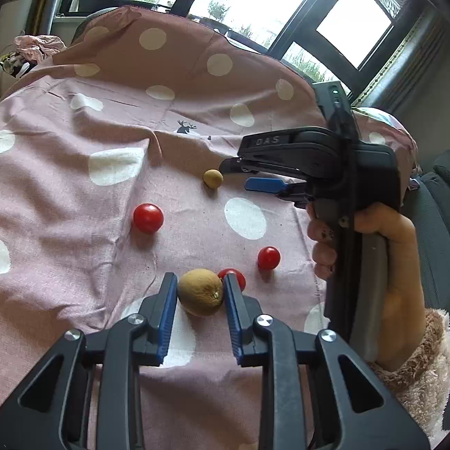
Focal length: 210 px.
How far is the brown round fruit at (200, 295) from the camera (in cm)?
11.4
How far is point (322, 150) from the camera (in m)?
0.107
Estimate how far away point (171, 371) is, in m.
0.119
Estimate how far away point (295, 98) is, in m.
0.498
